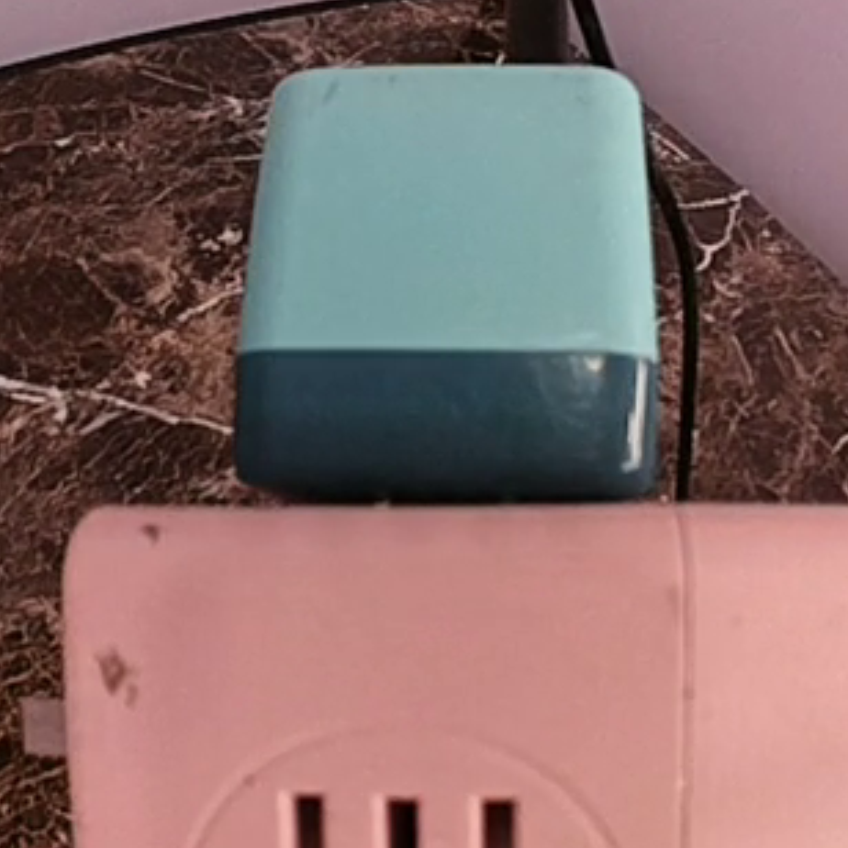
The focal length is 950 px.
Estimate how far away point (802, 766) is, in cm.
6.1
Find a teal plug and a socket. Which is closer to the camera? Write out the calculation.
Teal plug: at (450, 340), depth ≈ 8.7 cm
Socket: at (510, 794), depth ≈ 6.2 cm
Depths: 6.2 < 8.7
Closer to the camera: socket
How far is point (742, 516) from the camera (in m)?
0.066
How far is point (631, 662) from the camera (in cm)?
6.3
